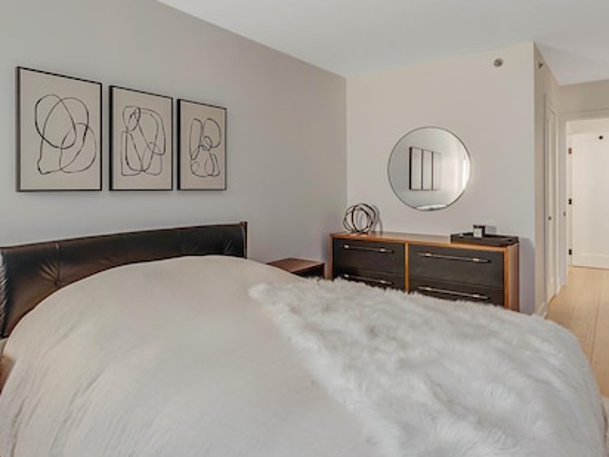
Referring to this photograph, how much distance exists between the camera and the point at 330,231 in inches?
171

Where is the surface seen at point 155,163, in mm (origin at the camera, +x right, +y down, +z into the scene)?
(-913, -401, 2723)

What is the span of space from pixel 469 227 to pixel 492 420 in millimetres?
3021

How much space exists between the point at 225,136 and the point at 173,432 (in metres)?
2.31

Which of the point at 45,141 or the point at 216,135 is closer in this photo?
the point at 45,141

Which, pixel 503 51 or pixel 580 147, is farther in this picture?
pixel 580 147

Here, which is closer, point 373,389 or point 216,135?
point 373,389

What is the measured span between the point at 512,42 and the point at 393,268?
2042mm

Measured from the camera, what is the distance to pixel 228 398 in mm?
1258

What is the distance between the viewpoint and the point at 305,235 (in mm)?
4009

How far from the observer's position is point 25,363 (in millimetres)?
1775

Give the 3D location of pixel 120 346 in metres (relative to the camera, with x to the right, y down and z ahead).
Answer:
(-0.67, 0.43, 1.61)

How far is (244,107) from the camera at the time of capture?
335 centimetres

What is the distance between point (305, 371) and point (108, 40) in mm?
2165

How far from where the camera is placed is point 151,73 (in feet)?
8.90

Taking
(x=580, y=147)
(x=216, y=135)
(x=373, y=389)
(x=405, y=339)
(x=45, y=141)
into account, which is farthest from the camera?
(x=580, y=147)

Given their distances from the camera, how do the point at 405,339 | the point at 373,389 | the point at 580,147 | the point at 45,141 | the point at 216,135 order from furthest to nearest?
the point at 580,147 > the point at 216,135 > the point at 45,141 > the point at 405,339 > the point at 373,389

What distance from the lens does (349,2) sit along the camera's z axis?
2.76 meters

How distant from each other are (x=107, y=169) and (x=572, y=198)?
6743 mm

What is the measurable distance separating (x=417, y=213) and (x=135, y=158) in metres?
2.62

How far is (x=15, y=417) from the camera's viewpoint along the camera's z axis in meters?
1.70

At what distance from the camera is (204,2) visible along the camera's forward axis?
2.75 metres

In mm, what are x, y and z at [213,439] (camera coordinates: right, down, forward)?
(-234, 543, 1148)
